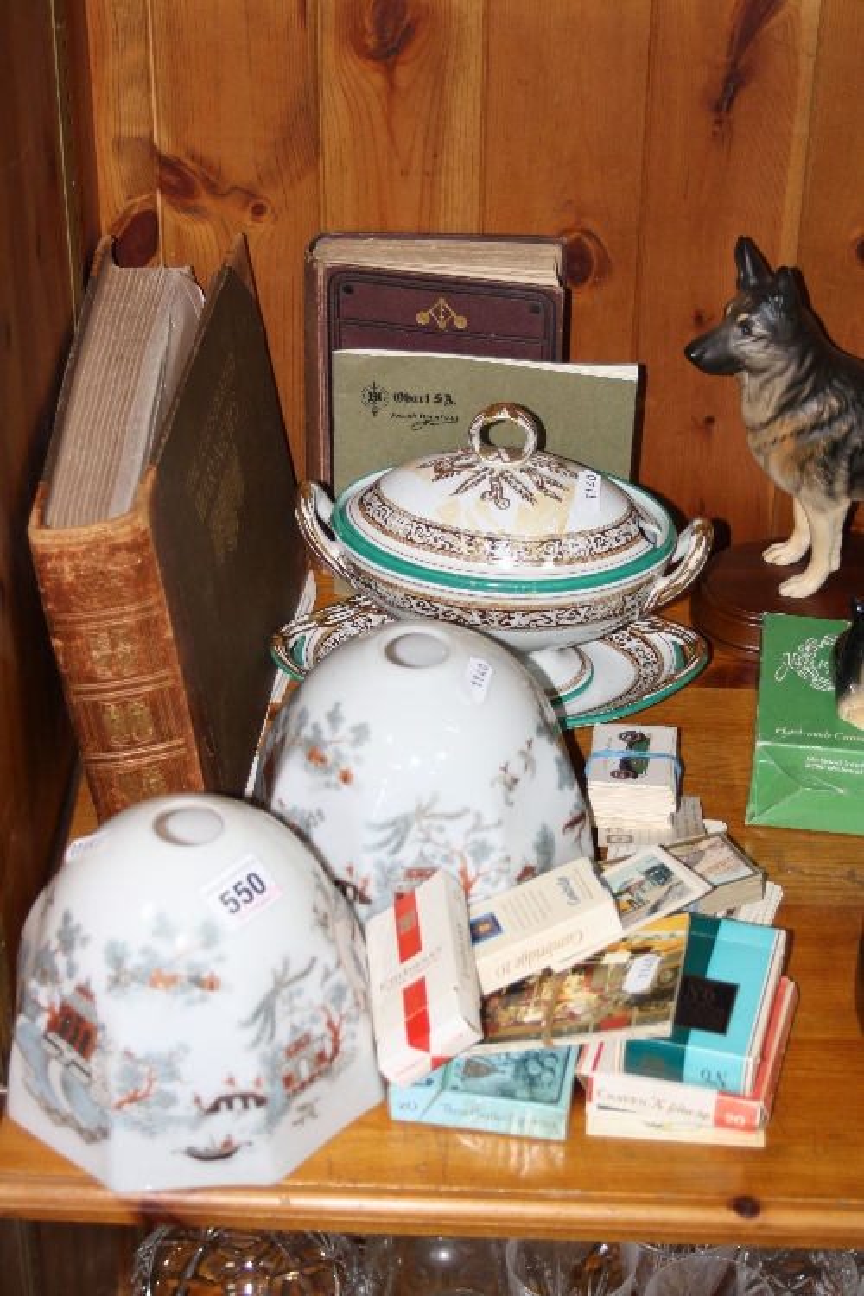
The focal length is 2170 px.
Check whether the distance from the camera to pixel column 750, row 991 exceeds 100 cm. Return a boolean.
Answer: False
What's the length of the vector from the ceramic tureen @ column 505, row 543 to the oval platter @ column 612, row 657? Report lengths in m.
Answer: 0.116 m.
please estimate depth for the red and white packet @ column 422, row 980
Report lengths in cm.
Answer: 83.1 cm.
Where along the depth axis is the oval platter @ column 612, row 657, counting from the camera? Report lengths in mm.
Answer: 1085 mm.
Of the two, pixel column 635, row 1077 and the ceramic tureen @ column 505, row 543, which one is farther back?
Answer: The ceramic tureen @ column 505, row 543.
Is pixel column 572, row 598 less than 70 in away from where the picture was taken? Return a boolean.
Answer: True
